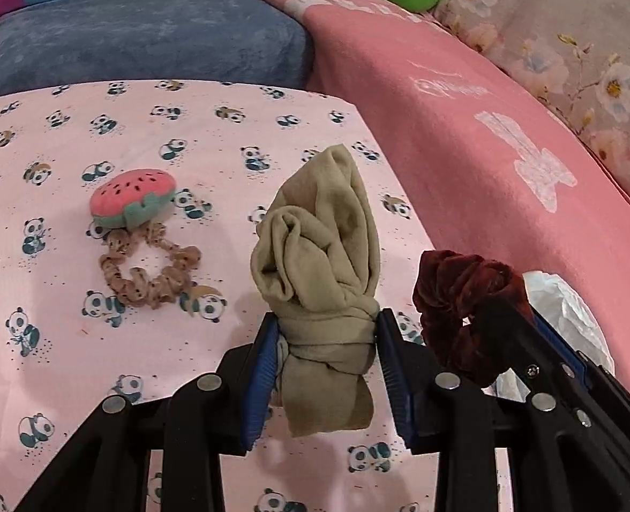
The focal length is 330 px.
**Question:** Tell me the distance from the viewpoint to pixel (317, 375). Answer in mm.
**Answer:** 108 millimetres.

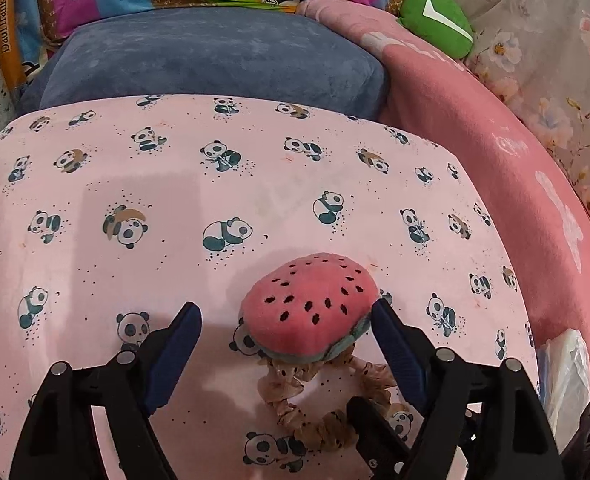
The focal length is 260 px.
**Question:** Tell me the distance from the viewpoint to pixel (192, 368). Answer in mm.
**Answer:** 121 millimetres.

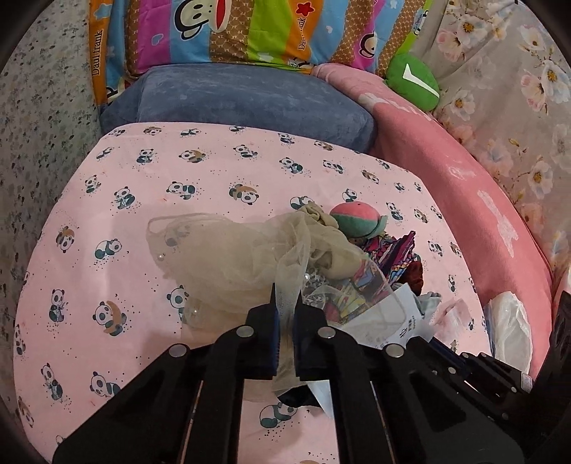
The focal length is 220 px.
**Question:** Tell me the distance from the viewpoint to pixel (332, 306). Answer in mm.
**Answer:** 143 millimetres.

